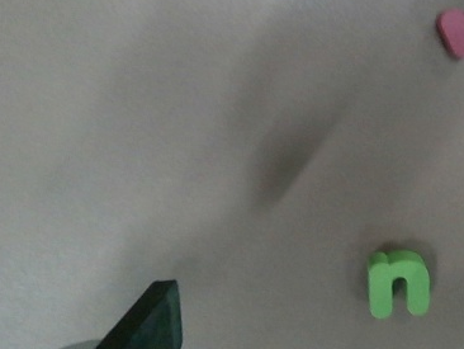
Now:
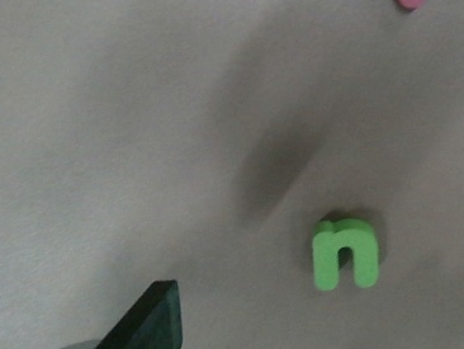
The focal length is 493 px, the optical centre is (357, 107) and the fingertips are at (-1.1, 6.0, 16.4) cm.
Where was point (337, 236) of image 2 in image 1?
[392, 267]
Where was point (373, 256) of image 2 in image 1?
[424, 287]
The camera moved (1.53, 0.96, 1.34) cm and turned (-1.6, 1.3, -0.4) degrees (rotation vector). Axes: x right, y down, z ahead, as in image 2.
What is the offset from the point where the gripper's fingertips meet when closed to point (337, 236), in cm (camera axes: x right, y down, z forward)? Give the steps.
Match in image 1: (392, 267)
Lens distortion: small
Without the rotation = (392, 267) rotated by (1.6, -1.3, 0.4) degrees = (379, 252)
Shift in x = 379 - 337 = 42 px
Pixels from centre = 379 - 357 = 22 px
Depth = (focal length * move right - pixels from centre * move ahead) / shift = (493 * 1.53 - 22 * 1.34) / 42 = (754.29 - 29.48) / 42 = 724.81 / 42 = 17.3 cm
Right of the camera = (x - centre x) * depth / focal length = (337 - 357) * 17.3 / 493 = -0.7 cm
Down from the camera = (y - centre y) * depth / focal length = (236 - 107) * 17.3 / 493 = 4.5 cm
From the fingertips = (right, down, depth) - fingertips = (-0.7, 4.5, 17.3) - (-1.1, 6.0, 16.4) = (0.4, -1.5, 0.9) cm
Is that point where the fingertips would close? maybe
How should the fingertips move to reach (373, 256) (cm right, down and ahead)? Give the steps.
Match in image 1: (424, 287)
Lens distortion: small
Without the rotation = (424, 287) rotated by (1.6, -1.3, 0.4) degrees = (411, 271)
Shift in x = 411 - 373 = 38 px
Pixels from centre = 411 - 357 = 54 px
Depth = (focal length * move right - pixels from centre * move ahead) / shift = (493 * 1.53 - 54 * 1.34) / 38 = (754.29 - 72.36) / 38 = 681.93 / 38 = 17.9 cm
Right of the camera = (x - centre x) * depth / focal length = (373 - 357) * 17.9 / 493 = 0.6 cm
Down from the camera = (y - centre y) * depth / focal length = (256 - 107) * 17.9 / 493 = 5.4 cm
From the fingertips = (right, down, depth) - fingertips = (0.6, 5.4, 17.9) - (-1.1, 6.0, 16.4) = (1.7, -0.6, 1.5) cm
Is that point where the fingertips would close? no
